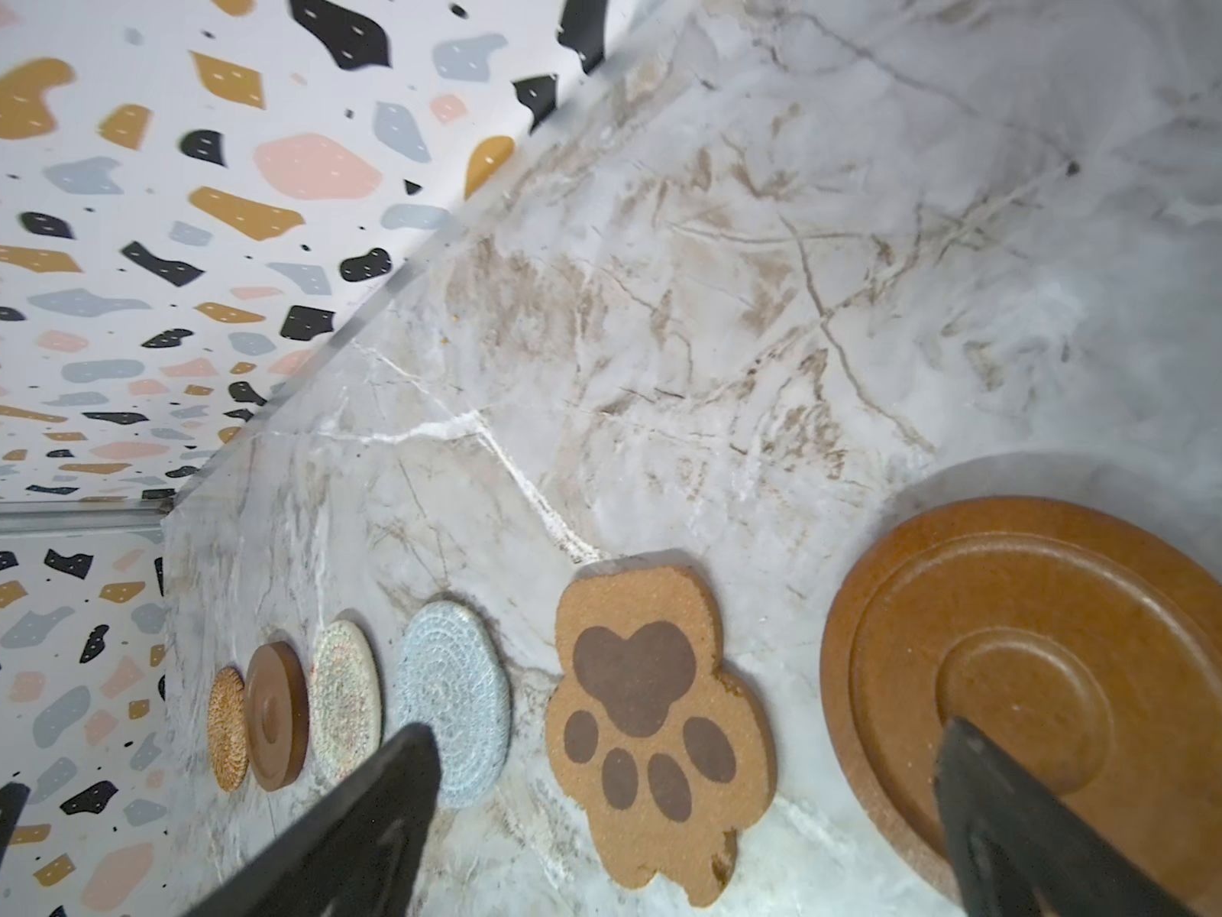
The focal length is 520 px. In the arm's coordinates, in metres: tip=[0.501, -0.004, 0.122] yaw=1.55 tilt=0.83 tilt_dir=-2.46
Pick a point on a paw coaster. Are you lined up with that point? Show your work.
Paw coaster: at (660, 750)
Going straight down, the gripper lands at: (840, 651)
Offset right in the picture: about -0.079 m
Offset up in the picture: about -0.047 m
Picture right, in the arm's axes = (cos(yaw), sin(yaw)) = (cos(1.55), sin(1.55)) = (0.021, 1.000)
Picture up, in the arm's axes = (-sin(yaw), cos(yaw)) = (-1.000, 0.021)
Move = offset right * picture right + offset up * picture up = -0.079 * (0.021, 1.000) + (-0.047) * (-1.000, 0.021) = (0.045, -0.080) m
New position = tip + move = (0.501, -0.004) + (0.045, -0.080) = (0.546, -0.084) m
Length of the move = sqrt(0.045^2 + (-0.080)^2) = 0.092 m
Lined up (within 0.02 m)? 0.092 >= 0.02, so no
